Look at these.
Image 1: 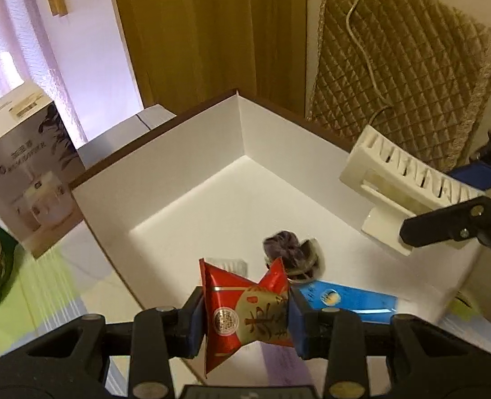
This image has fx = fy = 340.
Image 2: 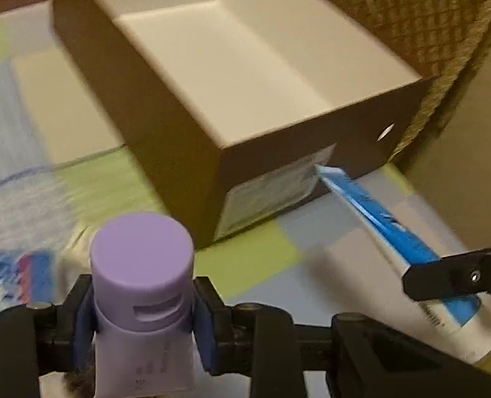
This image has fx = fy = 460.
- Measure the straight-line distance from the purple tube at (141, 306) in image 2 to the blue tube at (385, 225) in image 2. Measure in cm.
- 16.2 centimeters.
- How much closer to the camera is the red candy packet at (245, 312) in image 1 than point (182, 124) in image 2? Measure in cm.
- 15.6 centimeters.
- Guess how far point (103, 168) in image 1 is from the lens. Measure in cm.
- 33.3 centimeters.
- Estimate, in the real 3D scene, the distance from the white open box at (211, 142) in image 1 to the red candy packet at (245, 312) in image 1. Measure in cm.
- 32.0 centimeters.
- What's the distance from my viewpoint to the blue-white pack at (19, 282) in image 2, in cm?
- 26.3 centimeters.
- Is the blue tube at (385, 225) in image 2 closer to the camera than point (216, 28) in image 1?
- Yep.
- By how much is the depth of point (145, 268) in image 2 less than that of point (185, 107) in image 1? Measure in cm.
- 55.8 centimeters.
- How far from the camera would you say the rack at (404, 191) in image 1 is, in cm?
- 16.4 centimeters.
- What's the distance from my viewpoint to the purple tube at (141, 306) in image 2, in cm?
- 11.7 centimeters.
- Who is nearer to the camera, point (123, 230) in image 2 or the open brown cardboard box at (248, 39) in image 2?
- Point (123, 230) in image 2.
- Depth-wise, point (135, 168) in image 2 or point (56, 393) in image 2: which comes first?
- Point (56, 393) in image 2.
